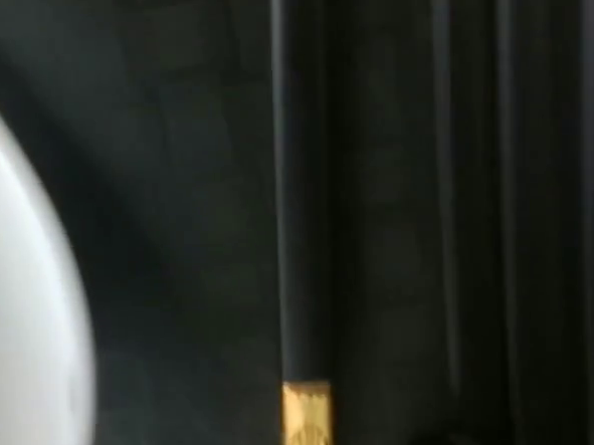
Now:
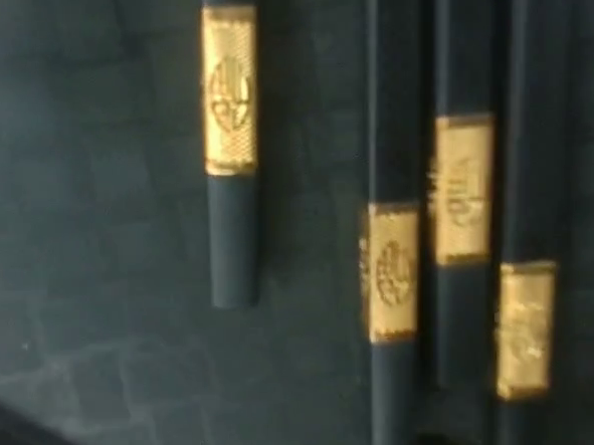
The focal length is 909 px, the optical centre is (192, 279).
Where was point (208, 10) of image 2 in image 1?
[288, 384]
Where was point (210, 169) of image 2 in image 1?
out of view
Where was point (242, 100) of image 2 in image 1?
out of view
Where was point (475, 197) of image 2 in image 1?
out of view
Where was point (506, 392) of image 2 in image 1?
out of view
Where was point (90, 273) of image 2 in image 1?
out of view
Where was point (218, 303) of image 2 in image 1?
out of view
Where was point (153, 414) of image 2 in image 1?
out of view
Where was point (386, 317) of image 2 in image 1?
out of view
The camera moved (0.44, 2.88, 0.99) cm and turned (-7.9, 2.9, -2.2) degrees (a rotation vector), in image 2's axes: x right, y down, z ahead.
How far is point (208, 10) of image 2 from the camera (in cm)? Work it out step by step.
Same point in image 1: (288, 384)
Lens distortion: small
With the camera's turn undone = (288, 384) rotated by (7.9, -2.9, 2.2) degrees = (239, 261)
Shift in y = 261 - 10 = 251 px
Pixels from centre = 261 - 279 = -18 px
Depth = (focal length * move down - pixels from centre * move ahead) / shift = (909 * 2.88 - (-18) * 0.99) / 251 = (2617.92 - (-17.82)) / 251 = 2635.74 / 251 = 10.5 cm
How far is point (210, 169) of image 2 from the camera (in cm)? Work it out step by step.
Same point in image 1: out of view, so can't triangulate
Depth by eye: about 11.3 cm
